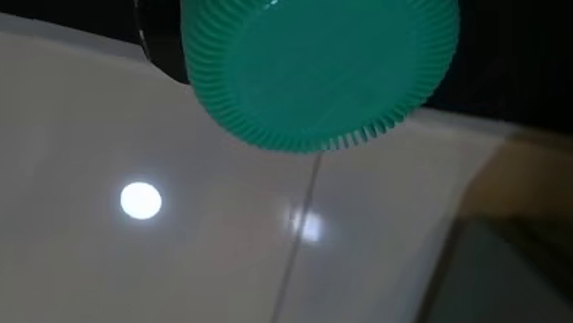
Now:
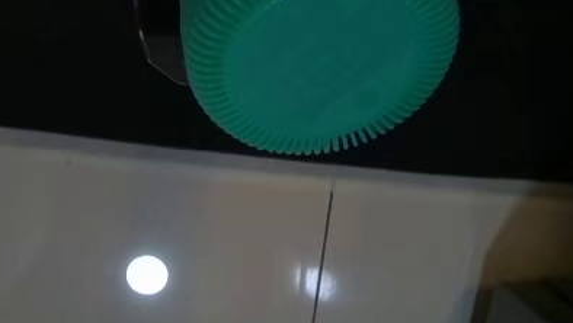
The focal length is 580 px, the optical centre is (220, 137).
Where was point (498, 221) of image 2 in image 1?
[481, 159]
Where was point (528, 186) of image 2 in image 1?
[514, 130]
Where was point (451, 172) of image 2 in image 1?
[443, 108]
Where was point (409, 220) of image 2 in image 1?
[398, 149]
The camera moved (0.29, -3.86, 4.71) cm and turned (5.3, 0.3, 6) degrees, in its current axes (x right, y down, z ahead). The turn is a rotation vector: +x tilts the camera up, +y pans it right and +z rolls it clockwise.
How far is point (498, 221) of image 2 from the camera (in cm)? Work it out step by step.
Same point in image 1: (481, 159)
Lens distortion: small
Without the rotation = (481, 159) rotated by (-5.3, -0.3, -6) degrees = (482, 185)
Parallax in y = 185 − 221 = -36 px
Pixels from centre = 185 − 137 = 48 px
Depth = (focal length × move down − pixels from centre × move ahead) ÷ parallax = (580 × (-3.86) − 48 × 4.71) ÷ (-36) = (-2238.8 − 226.08) ÷ (-36) = -2464.88 ÷ (-36) = 68.5 cm
